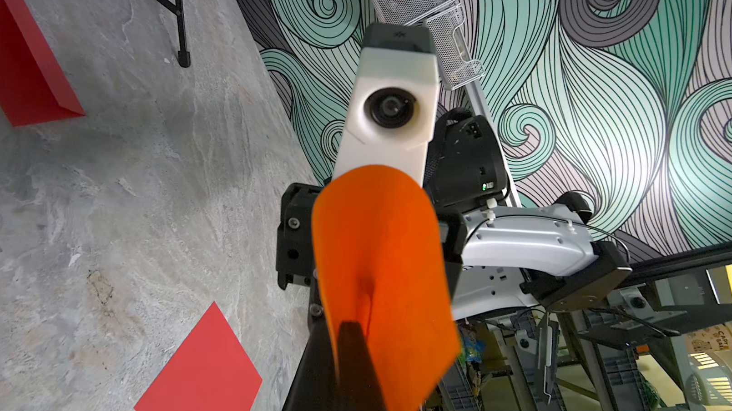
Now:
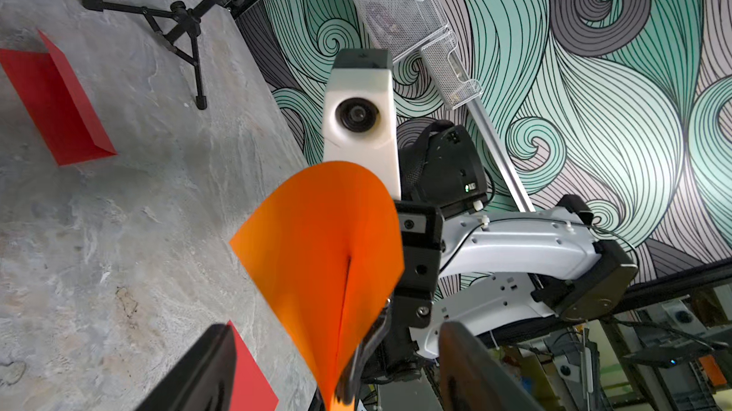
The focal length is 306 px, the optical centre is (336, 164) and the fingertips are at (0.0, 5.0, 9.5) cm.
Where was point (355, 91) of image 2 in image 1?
[393, 80]
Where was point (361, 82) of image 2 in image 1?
[400, 69]
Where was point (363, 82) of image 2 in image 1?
[402, 68]
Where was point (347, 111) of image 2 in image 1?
[379, 102]
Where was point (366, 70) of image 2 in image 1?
[405, 53]
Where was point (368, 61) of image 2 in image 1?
[406, 41]
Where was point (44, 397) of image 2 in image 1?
[3, 401]
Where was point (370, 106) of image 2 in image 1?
[408, 98]
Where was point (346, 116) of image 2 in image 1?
[377, 108]
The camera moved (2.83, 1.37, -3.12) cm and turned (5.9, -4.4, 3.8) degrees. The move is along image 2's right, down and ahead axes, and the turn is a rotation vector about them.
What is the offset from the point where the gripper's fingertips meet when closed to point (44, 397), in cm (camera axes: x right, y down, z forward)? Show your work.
In image 1: (3, 401)
Lens distortion: small
Corrected for the turn = (3, 401) rotated by (-5.9, 4.4, -3.8) degrees = (41, 456)
Disparity in y = 456 − 397 = 59 px
Pixels from centre = 456 − 164 = 292 px
Depth = (focal length × move down − pixels from centre × move ahead) ÷ disparity = (306 × 1.37 − 292 × (-3.12)) ÷ 59 = (419.22 − (-911.04)) ÷ 59 = 1330.26 ÷ 59 = 22.5 cm
Right of the camera ≈ -21.6 cm
Down from the camera ≈ 16.1 cm
From the fingertips = (right, down, depth) − fingertips = (-21.6, 16.1, 22.5) − (0.0, 5.0, 9.5) = (-21.6, 11.1, 13.0) cm
Between the fingers? no
